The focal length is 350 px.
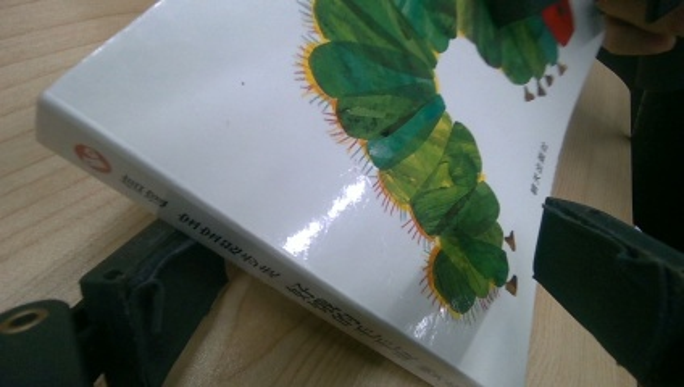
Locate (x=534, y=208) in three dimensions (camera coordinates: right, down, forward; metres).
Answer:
(0.063, 0.005, 0.115)

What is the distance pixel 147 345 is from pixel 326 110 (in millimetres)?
60

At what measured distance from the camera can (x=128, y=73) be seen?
0.06m

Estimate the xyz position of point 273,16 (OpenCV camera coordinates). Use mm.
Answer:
(-16, -42, 82)

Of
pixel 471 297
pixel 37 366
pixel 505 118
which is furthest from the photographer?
pixel 505 118

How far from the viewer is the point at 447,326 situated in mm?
86

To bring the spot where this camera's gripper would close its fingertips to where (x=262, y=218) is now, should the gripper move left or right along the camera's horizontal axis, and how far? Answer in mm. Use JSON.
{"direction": "left", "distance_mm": 26}

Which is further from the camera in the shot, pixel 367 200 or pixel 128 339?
pixel 367 200

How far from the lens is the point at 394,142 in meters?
0.09

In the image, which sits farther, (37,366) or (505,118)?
(505,118)

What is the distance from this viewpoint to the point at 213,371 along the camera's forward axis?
8.6 cm

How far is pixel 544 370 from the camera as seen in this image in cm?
13.2

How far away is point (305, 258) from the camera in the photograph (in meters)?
0.07

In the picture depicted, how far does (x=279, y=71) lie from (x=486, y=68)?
0.08 m

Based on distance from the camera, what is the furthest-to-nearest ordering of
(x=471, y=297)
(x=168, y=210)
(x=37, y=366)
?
(x=471, y=297) > (x=168, y=210) > (x=37, y=366)

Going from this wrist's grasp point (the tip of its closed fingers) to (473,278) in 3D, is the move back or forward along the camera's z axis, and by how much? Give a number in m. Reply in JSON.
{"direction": "back", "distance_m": 0.018}

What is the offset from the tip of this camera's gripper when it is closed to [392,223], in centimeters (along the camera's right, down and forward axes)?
(0.3, 0.0, -2.9)

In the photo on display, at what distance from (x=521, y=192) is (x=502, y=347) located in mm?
49

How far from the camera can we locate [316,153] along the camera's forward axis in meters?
0.08

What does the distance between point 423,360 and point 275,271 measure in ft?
0.14

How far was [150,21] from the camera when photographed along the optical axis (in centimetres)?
6.8

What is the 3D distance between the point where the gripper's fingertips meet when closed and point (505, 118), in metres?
0.06

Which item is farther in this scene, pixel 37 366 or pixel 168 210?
pixel 168 210

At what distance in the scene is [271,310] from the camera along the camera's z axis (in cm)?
10.0

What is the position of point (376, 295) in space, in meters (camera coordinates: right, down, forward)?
(0.008, 0.023, 0.078)

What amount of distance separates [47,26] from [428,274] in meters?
0.15

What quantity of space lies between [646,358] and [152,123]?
3.88 inches
